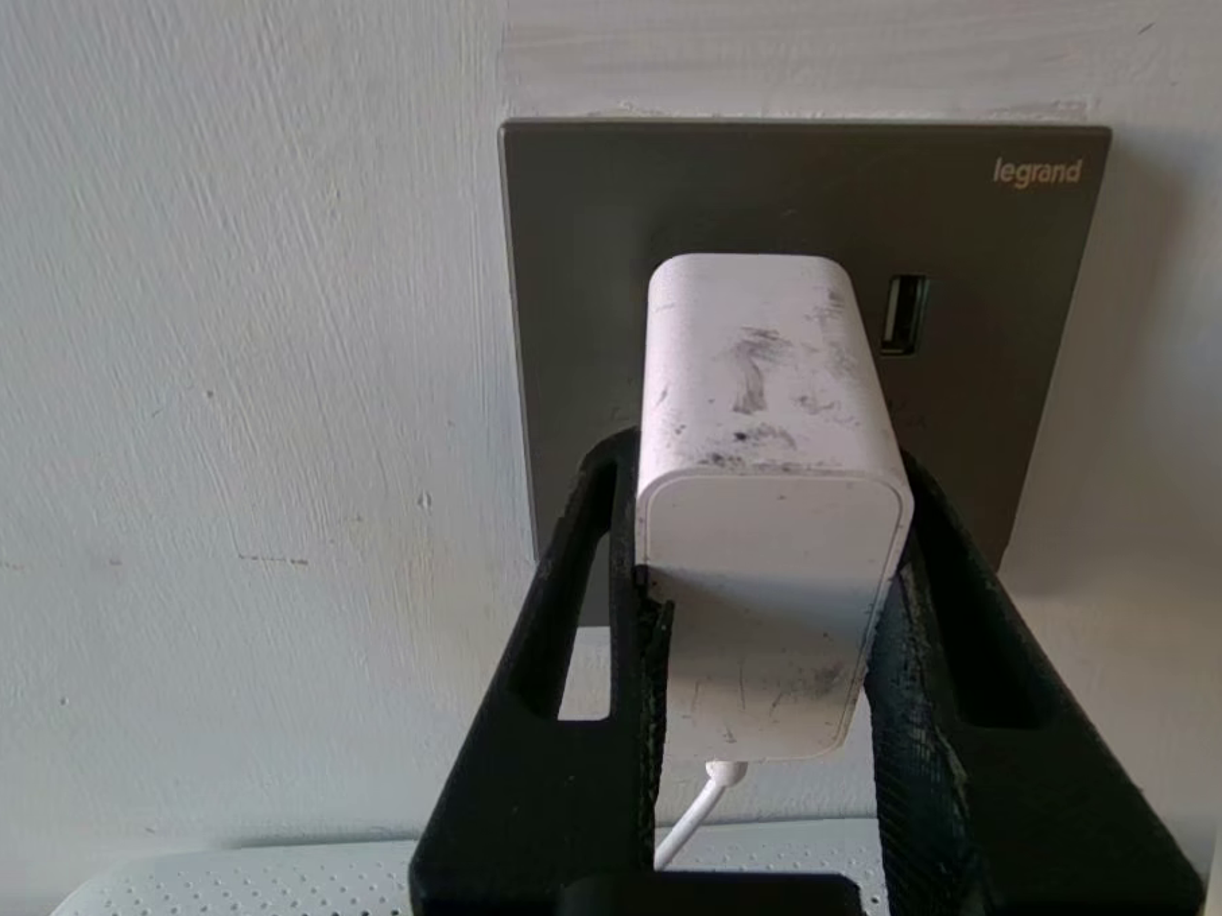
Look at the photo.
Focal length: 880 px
In the robot's view, is the white adapter near (771, 473) wider than 6 centimetres? -> No.
which way does the white adapter near (771, 473) move in the image to get to the dark grey wall socket near (945, 206), up or down? -> Up.
Centring the dark grey wall socket near (945, 206) horizontally in the frame: does it need to travel right or left? -> Left.
